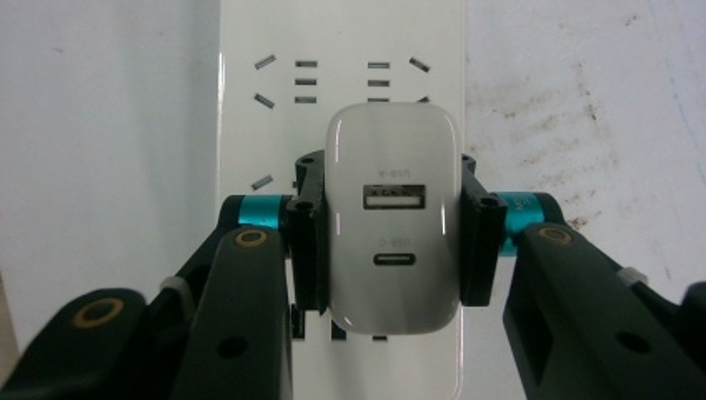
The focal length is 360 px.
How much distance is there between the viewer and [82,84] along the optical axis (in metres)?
0.153

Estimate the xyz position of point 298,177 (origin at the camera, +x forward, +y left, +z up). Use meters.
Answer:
(0.114, 0.017, 0.007)

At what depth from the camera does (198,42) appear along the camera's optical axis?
0.154 m

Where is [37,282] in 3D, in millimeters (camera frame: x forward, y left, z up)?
(151, 133, -35)

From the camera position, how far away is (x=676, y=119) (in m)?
0.157

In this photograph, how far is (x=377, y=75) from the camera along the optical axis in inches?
4.93

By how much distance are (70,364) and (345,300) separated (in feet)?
0.193

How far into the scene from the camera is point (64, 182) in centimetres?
15.2

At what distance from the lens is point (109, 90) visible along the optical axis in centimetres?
15.3

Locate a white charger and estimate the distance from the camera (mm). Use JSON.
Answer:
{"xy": [395, 222], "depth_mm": 92}

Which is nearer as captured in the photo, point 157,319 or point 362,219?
point 157,319

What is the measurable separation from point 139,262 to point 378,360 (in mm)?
107

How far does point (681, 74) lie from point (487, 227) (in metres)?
0.147

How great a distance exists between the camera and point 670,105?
15.7 centimetres

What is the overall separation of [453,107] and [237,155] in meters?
0.076

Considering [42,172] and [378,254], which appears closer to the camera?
[378,254]

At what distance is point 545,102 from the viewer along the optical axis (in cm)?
15.6

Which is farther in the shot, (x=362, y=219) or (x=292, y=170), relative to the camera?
(x=292, y=170)
